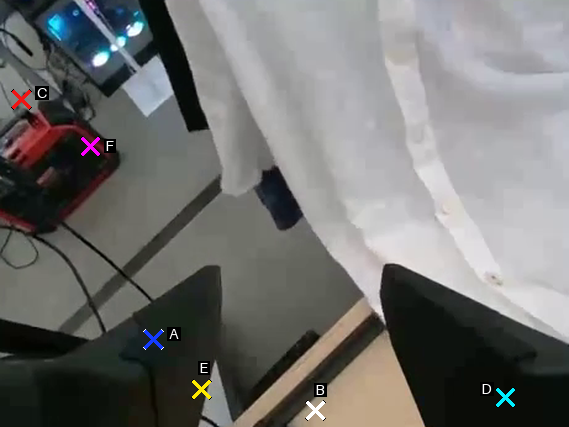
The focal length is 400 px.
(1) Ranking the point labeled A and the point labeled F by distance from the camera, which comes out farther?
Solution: The point labeled F is the farther one.
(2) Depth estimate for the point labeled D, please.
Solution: It's 61 millimetres away.
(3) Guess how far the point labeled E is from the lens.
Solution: Close to 85 millimetres.
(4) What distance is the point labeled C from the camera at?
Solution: Estimated at 2156 millimetres.
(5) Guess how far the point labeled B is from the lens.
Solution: 457 millimetres or so.
